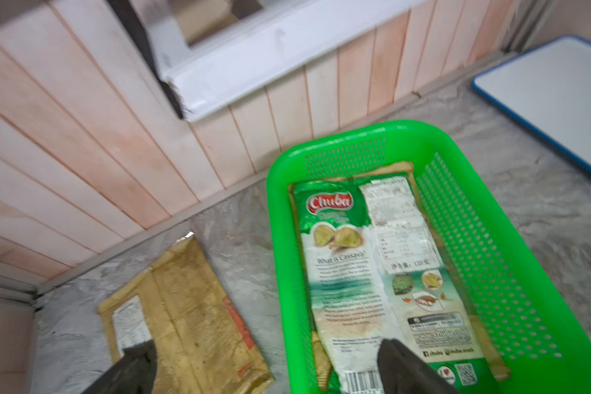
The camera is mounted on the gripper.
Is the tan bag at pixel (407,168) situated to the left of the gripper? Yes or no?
No
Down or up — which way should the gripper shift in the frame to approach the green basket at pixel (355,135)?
Up
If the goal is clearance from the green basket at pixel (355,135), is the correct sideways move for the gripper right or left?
Left
